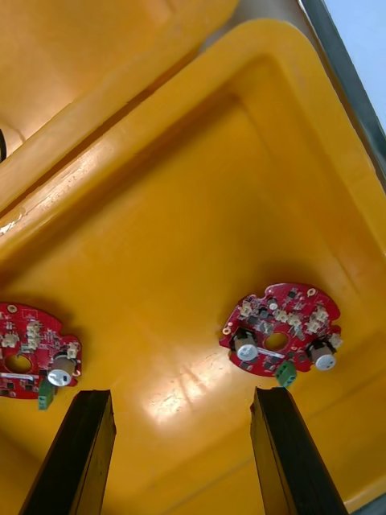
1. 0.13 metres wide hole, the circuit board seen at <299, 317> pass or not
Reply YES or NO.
YES
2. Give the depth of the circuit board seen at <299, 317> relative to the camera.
0.238 metres
